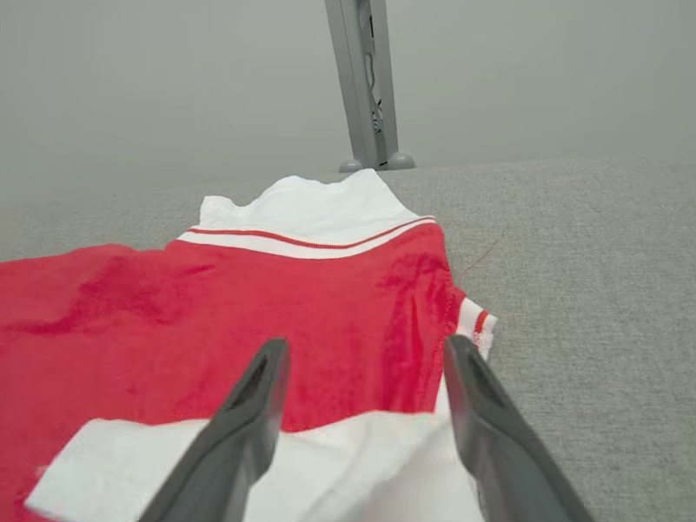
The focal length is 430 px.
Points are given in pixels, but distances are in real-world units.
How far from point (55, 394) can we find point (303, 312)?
125mm

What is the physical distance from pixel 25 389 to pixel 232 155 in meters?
0.52

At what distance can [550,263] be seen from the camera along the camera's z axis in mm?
226

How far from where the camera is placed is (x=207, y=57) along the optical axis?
0.60 m

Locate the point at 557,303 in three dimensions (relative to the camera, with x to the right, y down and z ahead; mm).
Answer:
(101, 20, 202)

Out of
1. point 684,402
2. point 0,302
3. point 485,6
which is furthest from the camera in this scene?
point 485,6

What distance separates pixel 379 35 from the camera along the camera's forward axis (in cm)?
55.3

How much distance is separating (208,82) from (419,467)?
60.7cm

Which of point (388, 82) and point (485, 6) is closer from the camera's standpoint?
point (485, 6)

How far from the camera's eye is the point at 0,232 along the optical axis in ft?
1.23

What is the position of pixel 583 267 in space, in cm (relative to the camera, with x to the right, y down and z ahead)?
(12.3, 0.4, 21.9)

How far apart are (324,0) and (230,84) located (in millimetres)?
166

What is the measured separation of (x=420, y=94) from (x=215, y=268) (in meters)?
0.43

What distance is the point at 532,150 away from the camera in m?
0.60

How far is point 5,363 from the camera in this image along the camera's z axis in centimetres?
22.3

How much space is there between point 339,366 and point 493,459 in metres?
0.12

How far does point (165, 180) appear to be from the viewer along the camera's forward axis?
0.72 metres

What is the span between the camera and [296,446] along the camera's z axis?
149mm

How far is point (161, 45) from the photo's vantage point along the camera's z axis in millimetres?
596

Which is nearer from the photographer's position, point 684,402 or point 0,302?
point 684,402

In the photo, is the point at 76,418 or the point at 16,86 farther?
the point at 16,86

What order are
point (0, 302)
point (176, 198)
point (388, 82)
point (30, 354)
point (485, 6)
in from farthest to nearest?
point (388, 82) → point (485, 6) → point (176, 198) → point (0, 302) → point (30, 354)

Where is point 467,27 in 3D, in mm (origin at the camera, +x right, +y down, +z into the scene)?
(142, -275, 530)
